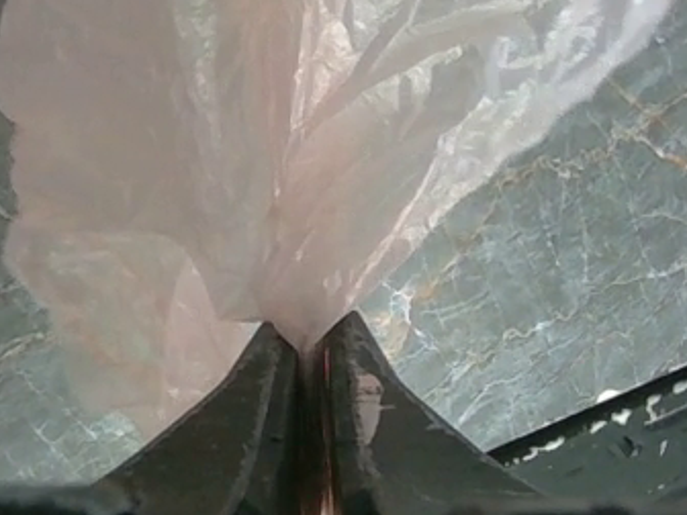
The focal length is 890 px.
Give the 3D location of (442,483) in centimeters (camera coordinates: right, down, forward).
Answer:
(0.9, 2.0, 7.9)

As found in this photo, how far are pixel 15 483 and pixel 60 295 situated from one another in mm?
52

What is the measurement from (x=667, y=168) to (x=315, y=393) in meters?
0.244

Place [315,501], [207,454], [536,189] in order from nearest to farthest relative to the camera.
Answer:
[207,454] < [315,501] < [536,189]

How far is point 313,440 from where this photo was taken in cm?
11.6

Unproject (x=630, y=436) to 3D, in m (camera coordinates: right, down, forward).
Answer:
(0.108, 0.067, 0.340)

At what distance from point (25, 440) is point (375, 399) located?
0.507ft

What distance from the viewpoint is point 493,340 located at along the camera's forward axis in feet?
0.982

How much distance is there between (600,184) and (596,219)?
1.2 centimetres

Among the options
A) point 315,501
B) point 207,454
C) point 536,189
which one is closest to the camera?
point 207,454

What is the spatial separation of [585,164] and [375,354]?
20.7 centimetres

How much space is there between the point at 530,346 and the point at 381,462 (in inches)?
9.12

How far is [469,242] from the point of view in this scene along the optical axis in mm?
288

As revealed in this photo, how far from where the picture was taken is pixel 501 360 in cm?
30.3

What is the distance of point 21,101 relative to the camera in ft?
0.684

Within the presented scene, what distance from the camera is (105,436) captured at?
9.36 inches

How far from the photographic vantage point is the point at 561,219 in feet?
1.001

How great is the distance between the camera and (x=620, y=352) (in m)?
0.330

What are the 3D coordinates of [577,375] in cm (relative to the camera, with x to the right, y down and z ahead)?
(8.4, 4.2, 32.2)

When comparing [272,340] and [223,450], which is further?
[272,340]

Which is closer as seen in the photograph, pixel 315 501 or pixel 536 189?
pixel 315 501

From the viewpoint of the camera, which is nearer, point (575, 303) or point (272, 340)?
point (272, 340)

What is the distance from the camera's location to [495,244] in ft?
0.962
